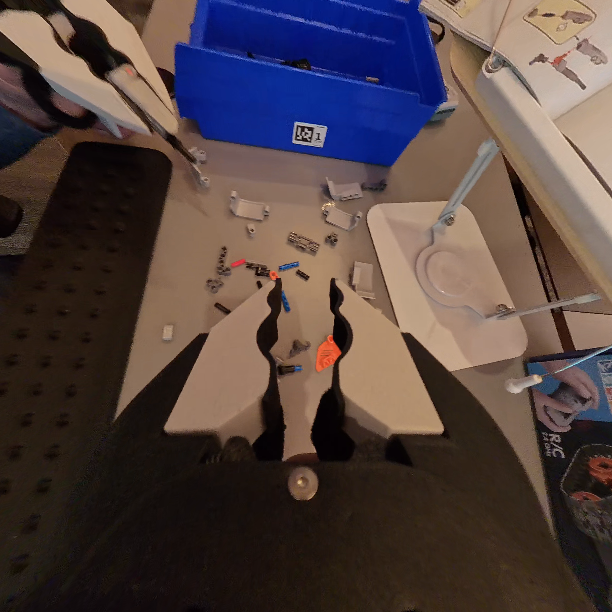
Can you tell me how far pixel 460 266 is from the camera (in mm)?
328

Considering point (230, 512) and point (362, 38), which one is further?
point (362, 38)

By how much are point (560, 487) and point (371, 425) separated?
0.336m

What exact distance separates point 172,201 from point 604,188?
0.361 metres

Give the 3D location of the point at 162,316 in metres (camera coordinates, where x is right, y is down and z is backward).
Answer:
(-0.142, 0.011, -0.254)

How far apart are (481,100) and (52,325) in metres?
0.388

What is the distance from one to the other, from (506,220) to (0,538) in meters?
0.616

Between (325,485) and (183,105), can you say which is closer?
(325,485)

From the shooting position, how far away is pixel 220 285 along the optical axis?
0.895 ft

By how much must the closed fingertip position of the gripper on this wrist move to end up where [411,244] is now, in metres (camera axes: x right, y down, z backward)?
(0.137, -0.065, -0.183)

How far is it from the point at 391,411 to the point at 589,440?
31.3 cm

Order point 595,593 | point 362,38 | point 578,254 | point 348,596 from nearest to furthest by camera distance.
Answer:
point 348,596 → point 578,254 → point 595,593 → point 362,38

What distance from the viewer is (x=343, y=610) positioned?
0.119 ft

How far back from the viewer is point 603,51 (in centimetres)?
14.6

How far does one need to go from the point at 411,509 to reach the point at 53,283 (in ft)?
1.006

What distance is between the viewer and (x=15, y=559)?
0.168 meters

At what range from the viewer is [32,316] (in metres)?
0.215

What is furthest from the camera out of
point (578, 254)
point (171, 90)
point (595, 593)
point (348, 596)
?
point (171, 90)

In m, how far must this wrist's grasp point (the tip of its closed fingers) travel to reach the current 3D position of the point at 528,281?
0.369

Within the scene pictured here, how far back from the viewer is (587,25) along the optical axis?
147 mm

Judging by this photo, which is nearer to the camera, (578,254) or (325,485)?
(325,485)

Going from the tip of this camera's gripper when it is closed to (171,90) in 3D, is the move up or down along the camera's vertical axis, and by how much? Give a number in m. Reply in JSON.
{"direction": "up", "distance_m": 0.273}

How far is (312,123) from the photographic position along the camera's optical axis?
1.019 feet

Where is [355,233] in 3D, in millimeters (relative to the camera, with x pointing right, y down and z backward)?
(64, -93, -329)

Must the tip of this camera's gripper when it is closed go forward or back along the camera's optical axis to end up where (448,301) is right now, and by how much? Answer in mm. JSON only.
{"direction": "forward", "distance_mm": 160}

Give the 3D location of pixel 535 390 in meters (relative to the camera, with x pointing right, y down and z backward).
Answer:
(0.261, 0.096, -0.292)

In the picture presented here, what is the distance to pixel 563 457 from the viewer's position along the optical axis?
25.6cm
